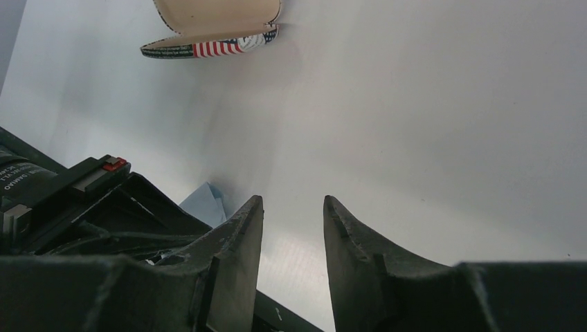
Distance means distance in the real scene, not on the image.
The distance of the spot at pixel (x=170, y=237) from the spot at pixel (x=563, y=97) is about 29.5 centimetres.
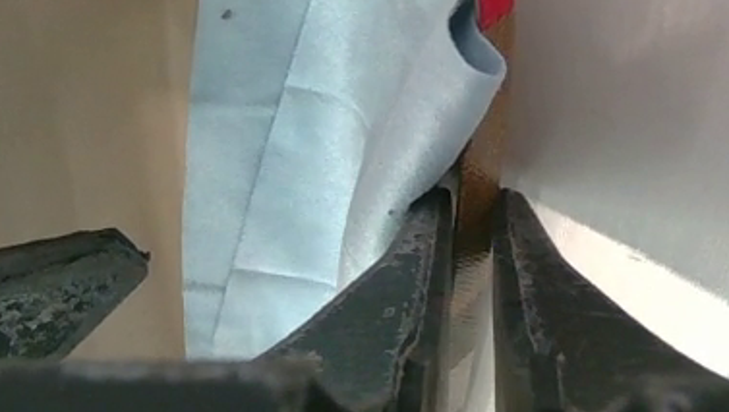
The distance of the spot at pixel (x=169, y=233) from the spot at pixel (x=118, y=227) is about 1.0 centimetres.
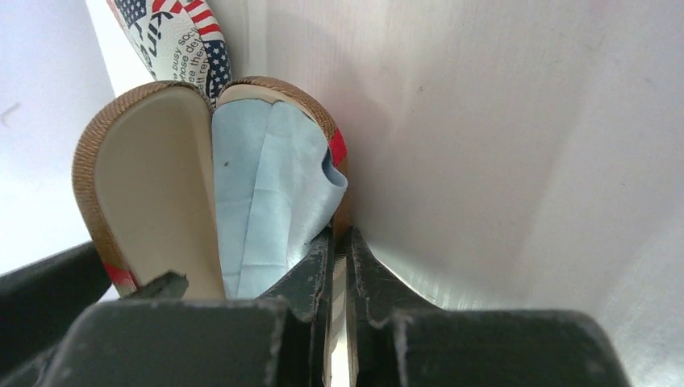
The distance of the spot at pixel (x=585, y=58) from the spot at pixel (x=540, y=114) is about 1.4 centimetres.
